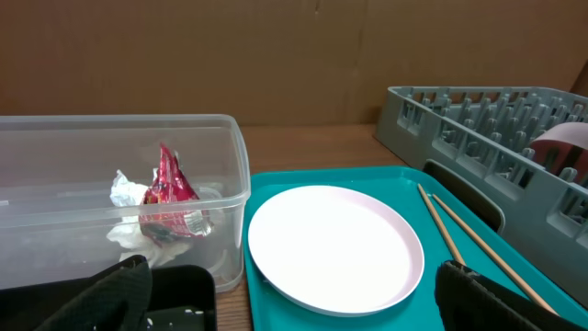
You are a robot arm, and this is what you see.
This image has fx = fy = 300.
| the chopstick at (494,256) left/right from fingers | 22.9 cm right |
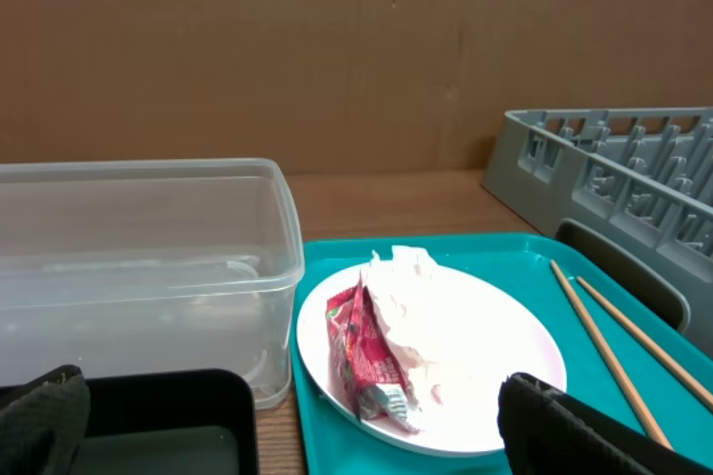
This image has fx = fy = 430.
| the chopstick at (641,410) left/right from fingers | 22.6 cm right |
